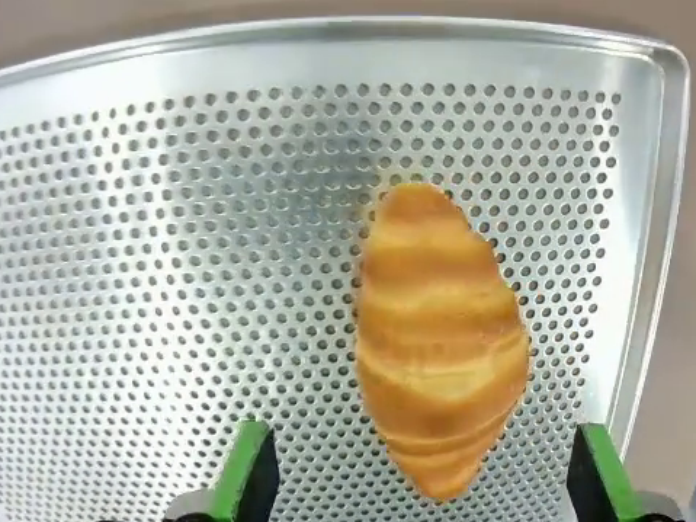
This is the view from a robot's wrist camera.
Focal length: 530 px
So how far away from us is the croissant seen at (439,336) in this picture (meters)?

Its depth is about 0.180 m.

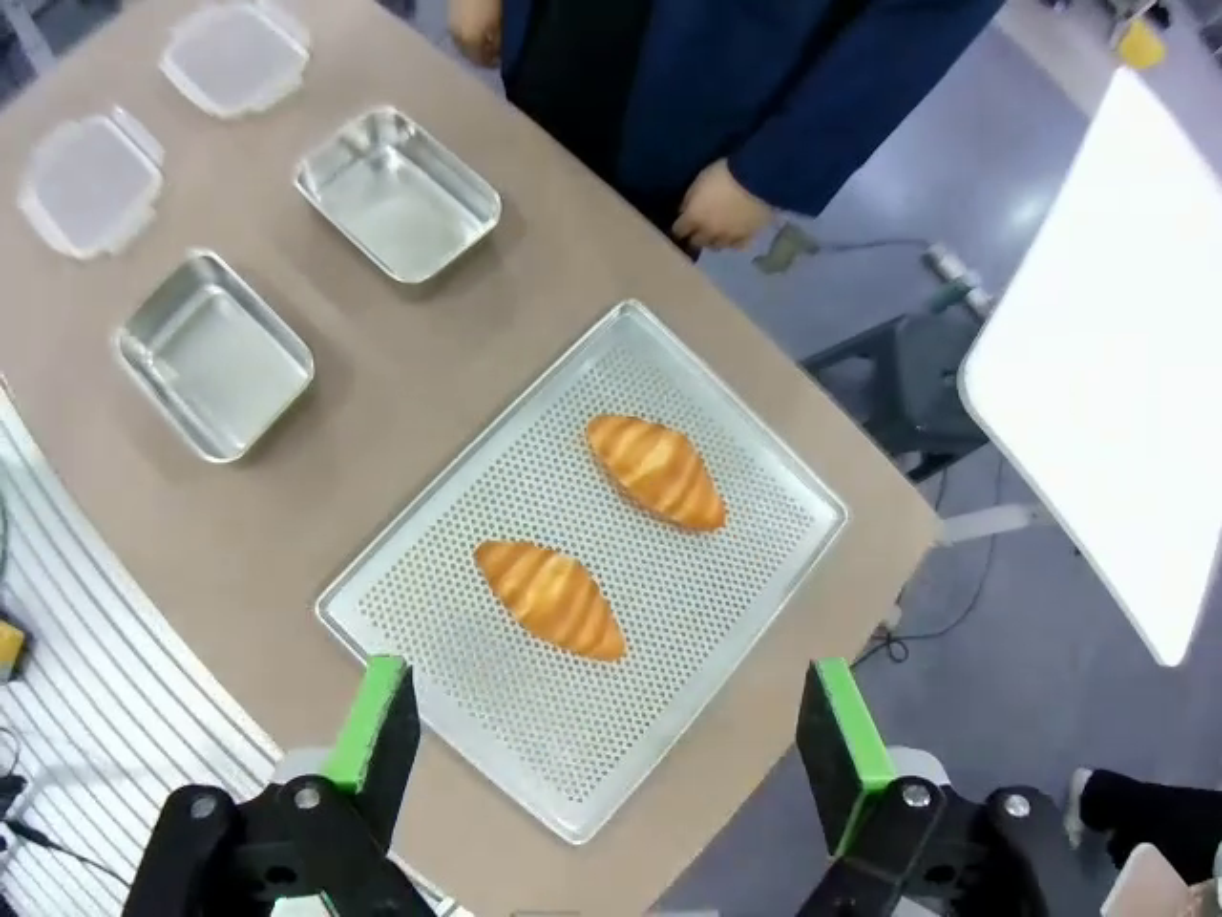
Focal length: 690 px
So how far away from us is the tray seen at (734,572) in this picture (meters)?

Its depth is about 0.626 m.

